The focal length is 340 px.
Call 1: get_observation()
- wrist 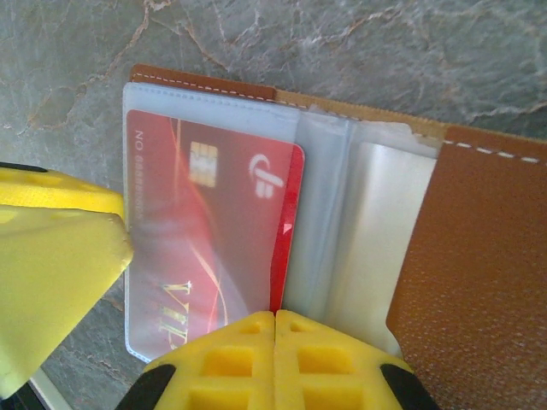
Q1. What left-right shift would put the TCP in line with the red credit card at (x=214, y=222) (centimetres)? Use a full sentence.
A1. The off-center distance of the red credit card at (x=214, y=222) from the gripper centerline is 1.8 cm left.

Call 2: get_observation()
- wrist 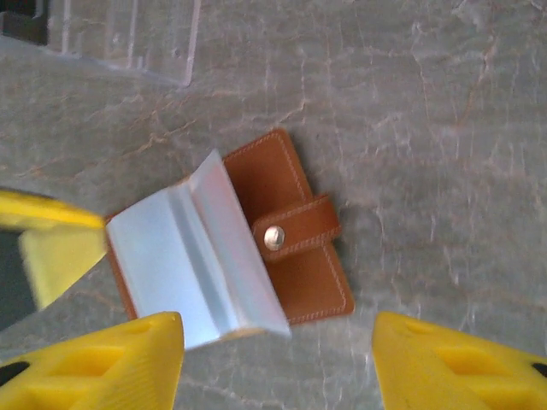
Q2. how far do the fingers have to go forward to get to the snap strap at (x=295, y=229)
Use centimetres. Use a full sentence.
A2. Along where the gripper points, the separation between its tips and the snap strap at (x=295, y=229) is 6.9 cm.

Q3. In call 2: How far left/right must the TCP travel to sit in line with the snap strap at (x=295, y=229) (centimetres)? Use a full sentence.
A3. Measured sideways from the fingers, the position of the snap strap at (x=295, y=229) is 0.8 cm right.

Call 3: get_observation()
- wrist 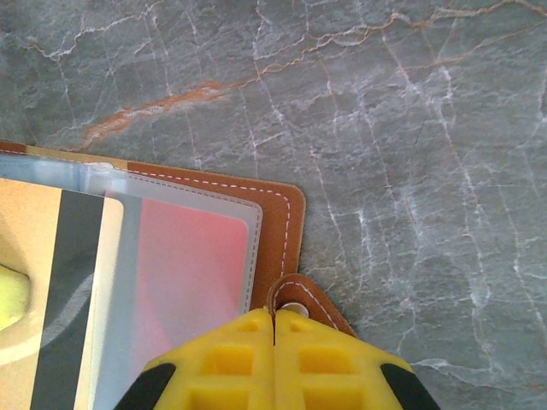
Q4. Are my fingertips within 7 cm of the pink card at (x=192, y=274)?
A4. Yes.

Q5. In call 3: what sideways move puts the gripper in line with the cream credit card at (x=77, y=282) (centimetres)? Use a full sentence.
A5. The sideways correction needed to align the end effector with the cream credit card at (x=77, y=282) is 6.6 cm left.

